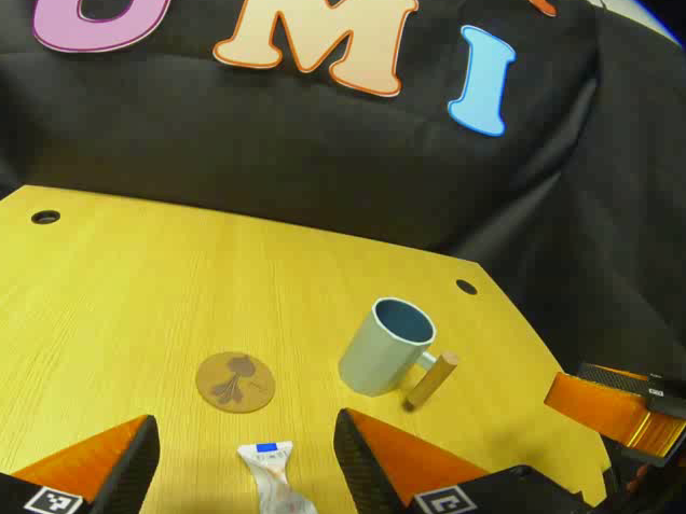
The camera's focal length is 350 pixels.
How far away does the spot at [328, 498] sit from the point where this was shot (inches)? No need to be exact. ~9 inches
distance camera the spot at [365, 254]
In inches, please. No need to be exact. ~28 inches
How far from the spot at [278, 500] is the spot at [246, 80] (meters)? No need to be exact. ~0.69 meters
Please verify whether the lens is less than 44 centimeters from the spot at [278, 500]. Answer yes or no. yes
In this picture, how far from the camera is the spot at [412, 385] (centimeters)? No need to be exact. ~41 centimeters
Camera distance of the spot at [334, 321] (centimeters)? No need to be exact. ~48 centimeters
